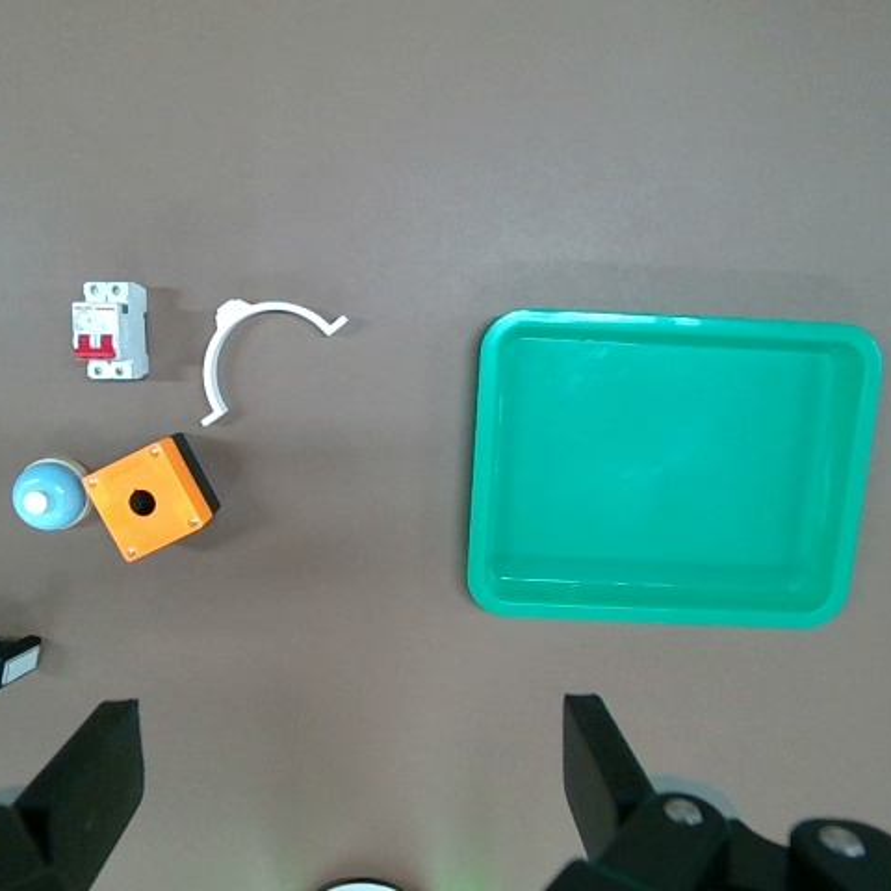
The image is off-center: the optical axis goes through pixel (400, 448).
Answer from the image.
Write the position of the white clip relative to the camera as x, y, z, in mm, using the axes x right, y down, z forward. (-139, -114, 597)
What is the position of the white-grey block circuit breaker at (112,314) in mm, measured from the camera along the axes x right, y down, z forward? (-223, -104, 555)
